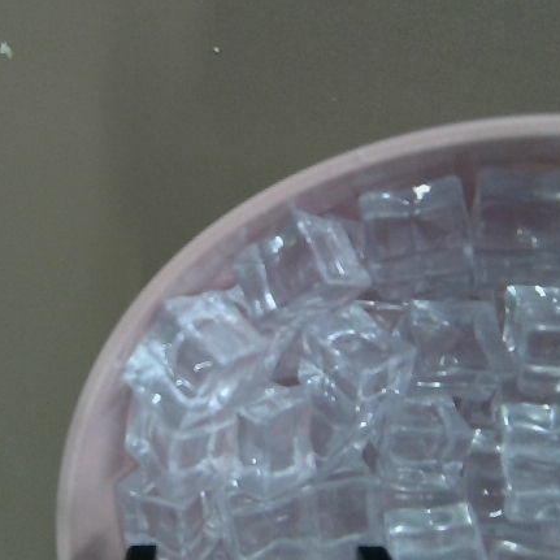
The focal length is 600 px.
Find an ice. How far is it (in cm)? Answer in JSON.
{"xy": [417, 241], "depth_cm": 14.8}
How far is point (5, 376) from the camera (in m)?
0.263
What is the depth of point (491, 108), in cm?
19.1
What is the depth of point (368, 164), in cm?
14.8
